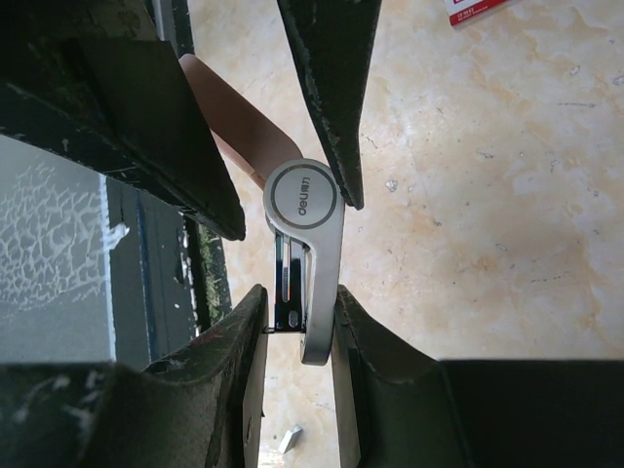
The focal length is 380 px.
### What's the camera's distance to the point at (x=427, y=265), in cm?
25.8 centimeters

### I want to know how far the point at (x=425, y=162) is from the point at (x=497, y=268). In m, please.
0.086 meters

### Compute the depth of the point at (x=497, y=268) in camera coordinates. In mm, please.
236 millimeters

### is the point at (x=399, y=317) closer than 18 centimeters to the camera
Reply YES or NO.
NO

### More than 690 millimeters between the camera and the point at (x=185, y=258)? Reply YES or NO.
NO

